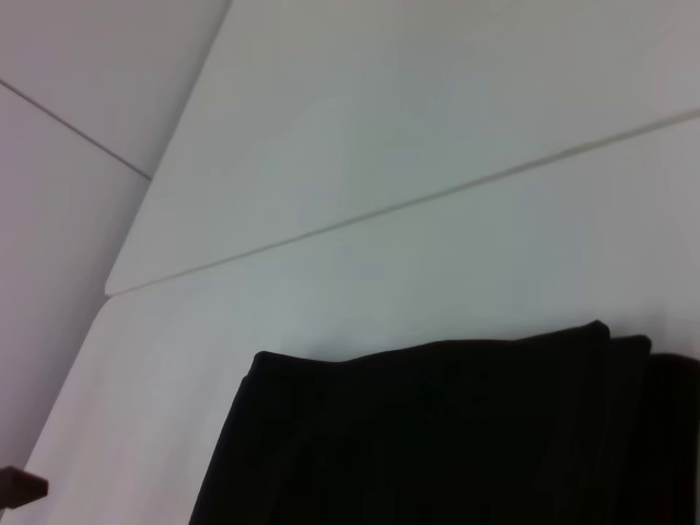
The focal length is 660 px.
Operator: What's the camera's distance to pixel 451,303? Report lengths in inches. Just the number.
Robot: 14.2
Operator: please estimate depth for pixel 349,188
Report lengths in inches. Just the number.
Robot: 19.5
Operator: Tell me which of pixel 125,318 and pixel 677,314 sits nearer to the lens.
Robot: pixel 677,314
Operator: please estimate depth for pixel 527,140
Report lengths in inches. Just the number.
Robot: 15.2
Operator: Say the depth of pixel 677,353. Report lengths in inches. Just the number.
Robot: 10.2
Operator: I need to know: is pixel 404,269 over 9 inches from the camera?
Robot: yes
